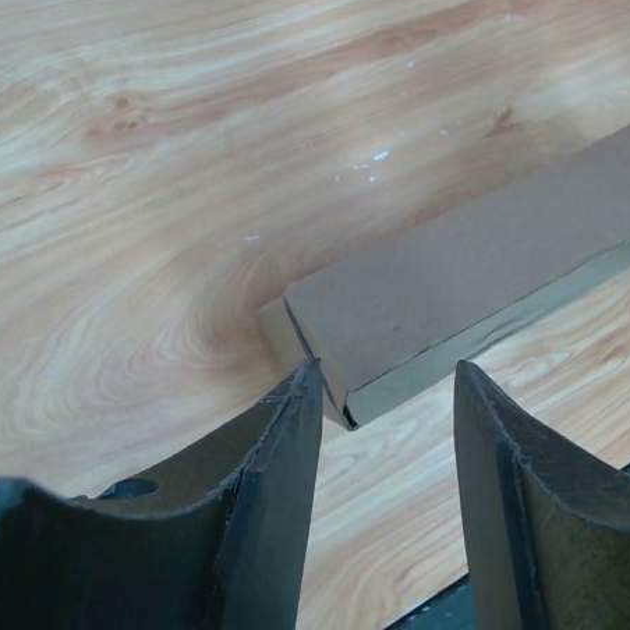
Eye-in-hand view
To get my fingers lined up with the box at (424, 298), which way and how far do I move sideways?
Right by 1.1 cm.
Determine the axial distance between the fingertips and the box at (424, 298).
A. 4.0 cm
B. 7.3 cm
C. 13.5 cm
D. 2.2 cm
A.
